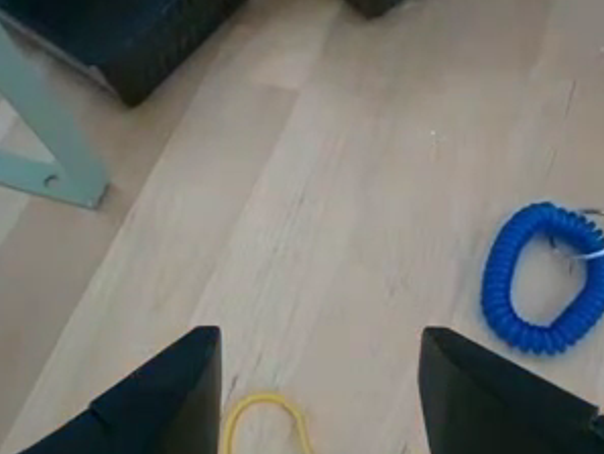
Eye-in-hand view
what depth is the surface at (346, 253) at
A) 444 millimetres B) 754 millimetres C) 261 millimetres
C)

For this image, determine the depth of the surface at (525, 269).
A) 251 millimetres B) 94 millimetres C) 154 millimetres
A)

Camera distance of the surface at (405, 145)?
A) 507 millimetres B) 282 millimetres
B)

